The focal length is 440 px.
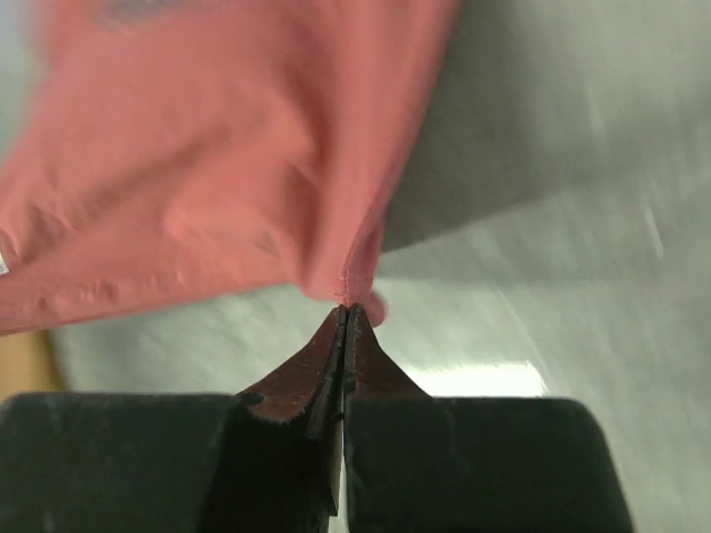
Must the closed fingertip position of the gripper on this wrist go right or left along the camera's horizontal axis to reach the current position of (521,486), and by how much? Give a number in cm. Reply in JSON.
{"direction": "right", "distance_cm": 1.6}

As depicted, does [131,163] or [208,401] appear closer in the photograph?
[208,401]

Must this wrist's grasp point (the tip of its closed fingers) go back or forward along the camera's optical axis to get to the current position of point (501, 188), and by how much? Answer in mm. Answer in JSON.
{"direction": "forward", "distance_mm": 100}

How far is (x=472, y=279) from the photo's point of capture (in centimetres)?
26.3

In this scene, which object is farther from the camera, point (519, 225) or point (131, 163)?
point (131, 163)

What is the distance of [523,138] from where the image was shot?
0.24 meters

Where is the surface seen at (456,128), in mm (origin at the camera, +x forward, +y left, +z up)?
(260, -55, 81)

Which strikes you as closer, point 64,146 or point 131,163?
point 131,163

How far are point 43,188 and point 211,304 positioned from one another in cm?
19.4

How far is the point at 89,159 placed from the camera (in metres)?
0.38

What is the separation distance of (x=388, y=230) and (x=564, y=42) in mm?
144

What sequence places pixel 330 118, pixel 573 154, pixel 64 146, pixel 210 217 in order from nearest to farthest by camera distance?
pixel 573 154, pixel 330 118, pixel 210 217, pixel 64 146

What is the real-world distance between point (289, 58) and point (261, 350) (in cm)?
22.3

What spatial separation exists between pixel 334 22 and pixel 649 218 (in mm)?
211

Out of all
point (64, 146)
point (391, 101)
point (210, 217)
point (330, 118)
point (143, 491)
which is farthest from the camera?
point (64, 146)

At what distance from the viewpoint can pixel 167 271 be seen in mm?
375

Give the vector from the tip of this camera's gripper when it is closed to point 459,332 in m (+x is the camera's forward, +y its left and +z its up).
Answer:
(0.121, -0.064, -0.024)

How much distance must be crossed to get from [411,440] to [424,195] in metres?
0.25

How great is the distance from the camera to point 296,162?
0.28 meters

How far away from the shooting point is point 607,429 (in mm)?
232

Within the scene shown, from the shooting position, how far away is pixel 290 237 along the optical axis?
0.28 metres

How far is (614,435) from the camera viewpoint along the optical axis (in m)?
0.23

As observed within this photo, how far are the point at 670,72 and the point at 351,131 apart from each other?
6.46 inches

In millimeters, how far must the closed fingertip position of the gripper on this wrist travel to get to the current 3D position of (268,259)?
181

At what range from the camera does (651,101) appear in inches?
8.23

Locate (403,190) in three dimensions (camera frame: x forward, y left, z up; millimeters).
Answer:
(281, -25, 48)

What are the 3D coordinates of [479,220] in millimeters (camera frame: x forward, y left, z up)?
(258, -68, 26)
